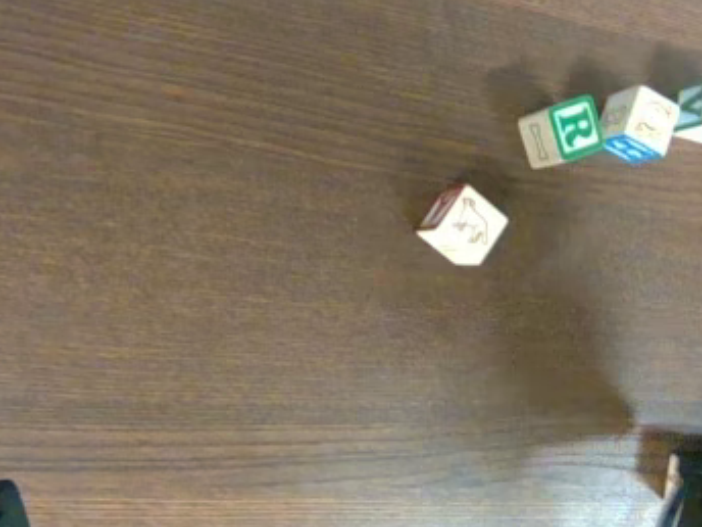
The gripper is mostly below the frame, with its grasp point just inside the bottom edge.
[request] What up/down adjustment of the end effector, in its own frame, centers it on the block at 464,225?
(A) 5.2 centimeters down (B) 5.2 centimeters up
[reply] A
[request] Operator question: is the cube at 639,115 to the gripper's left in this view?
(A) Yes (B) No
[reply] B
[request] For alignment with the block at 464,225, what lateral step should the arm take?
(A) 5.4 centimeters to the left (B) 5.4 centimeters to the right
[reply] B
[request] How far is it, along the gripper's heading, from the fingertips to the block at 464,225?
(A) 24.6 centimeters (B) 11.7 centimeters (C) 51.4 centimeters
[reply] A
